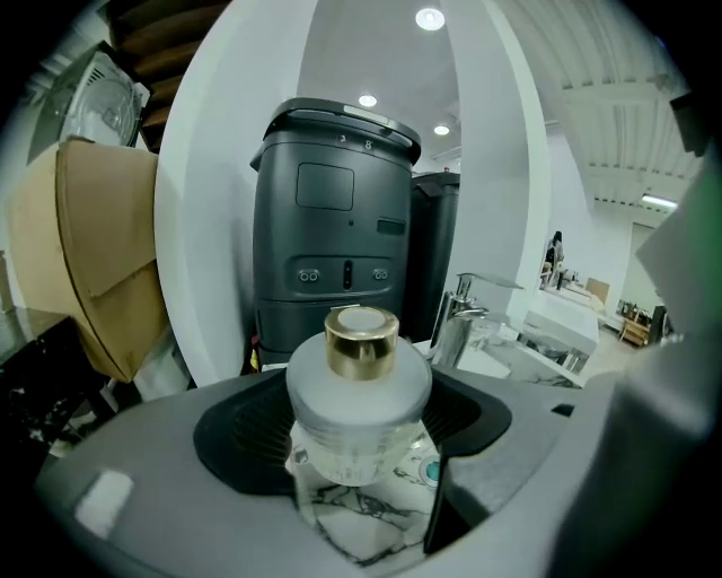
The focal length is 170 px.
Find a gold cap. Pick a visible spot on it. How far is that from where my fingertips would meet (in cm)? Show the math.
Where the fingertips would meet: pixel (372, 365), depth ≈ 11.0 cm
Gold cap: pixel (362, 335), depth ≈ 5.8 cm
Forward = object depth - fingertip depth = 5.8 - 11.0 = -5.2 cm
Right of the fingertips ≈ -0.7 cm
Down from the fingertips ≈ -3.6 cm
Distance = √(forward² + right² + down²) = √((-5.2)² + (-0.7)² + (-3.6)²) = 6.4 cm
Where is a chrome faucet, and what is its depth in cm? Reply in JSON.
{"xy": [457, 314], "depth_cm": 17.2}
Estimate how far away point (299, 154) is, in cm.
37.5
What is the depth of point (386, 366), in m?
0.064
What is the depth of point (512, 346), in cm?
26.6
